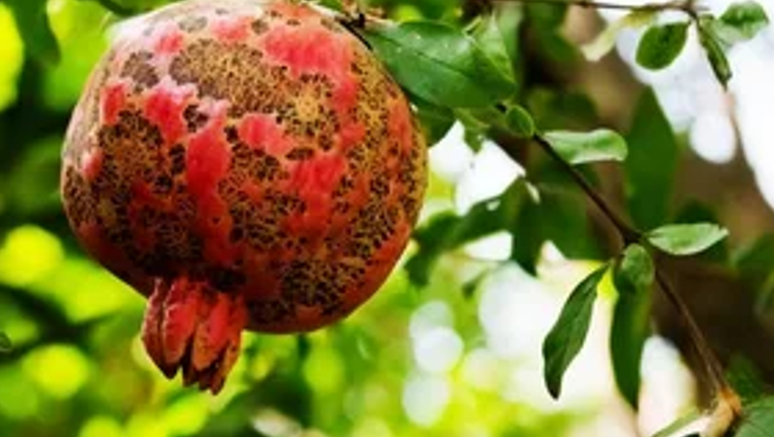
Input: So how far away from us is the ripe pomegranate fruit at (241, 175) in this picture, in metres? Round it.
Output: approx. 0.72 m
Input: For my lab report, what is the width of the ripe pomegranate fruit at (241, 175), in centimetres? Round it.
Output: approx. 9 cm
